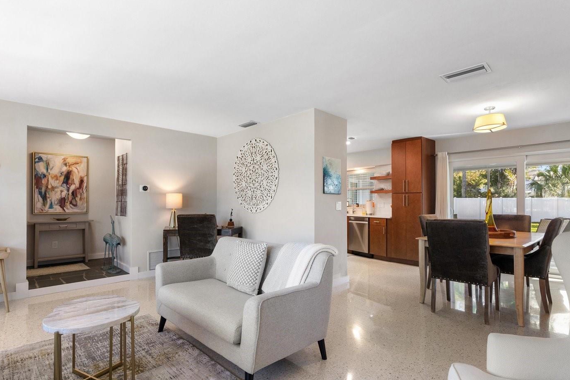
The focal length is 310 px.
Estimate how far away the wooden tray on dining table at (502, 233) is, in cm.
351.0
